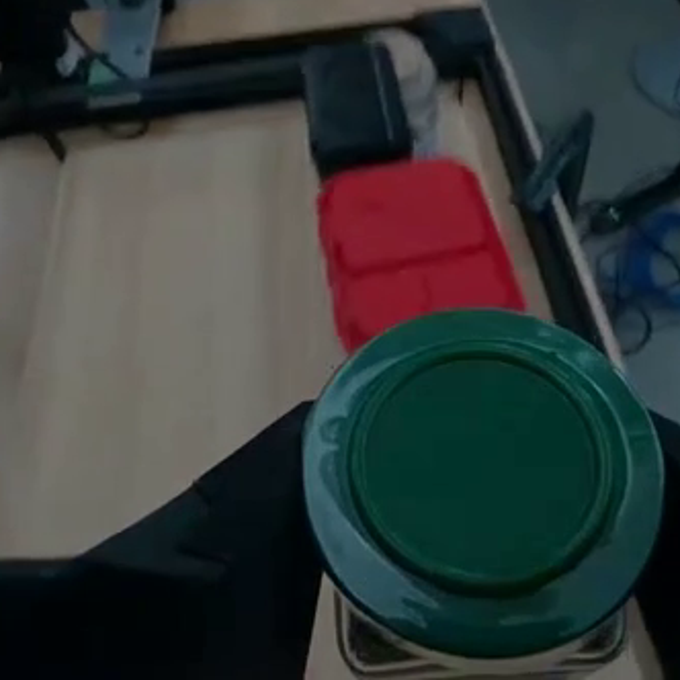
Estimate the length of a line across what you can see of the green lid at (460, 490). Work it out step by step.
True size ≈ 4.0 cm
Edges: (306, 490), (662, 490)
Size in pixels = 662 - 306 = 356 px
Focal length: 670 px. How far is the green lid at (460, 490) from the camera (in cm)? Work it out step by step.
Depth = focal length * true size / size in pixels = 670 * 4.0 / 356 = 7.5 cm
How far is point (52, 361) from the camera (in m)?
0.260
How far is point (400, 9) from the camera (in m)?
0.635
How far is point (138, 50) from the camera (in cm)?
58.4
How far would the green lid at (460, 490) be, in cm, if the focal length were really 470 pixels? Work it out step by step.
Depth = focal length * true size / size in pixels = 470 * 4.0 / 356 = 5.3 cm
